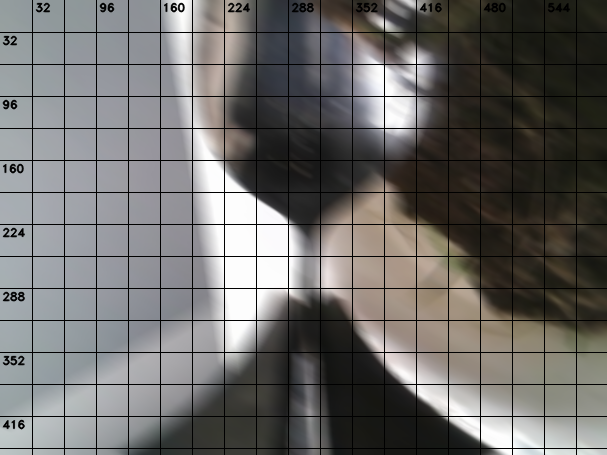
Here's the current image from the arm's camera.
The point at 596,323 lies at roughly 16.3 cm from the camera.
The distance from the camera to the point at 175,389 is 105.3 cm.
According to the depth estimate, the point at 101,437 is 96.0 cm from the camera.
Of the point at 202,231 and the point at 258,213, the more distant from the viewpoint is the point at 202,231.
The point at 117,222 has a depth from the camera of 76.0 cm.
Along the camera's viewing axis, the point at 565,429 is 18.7 cm out.
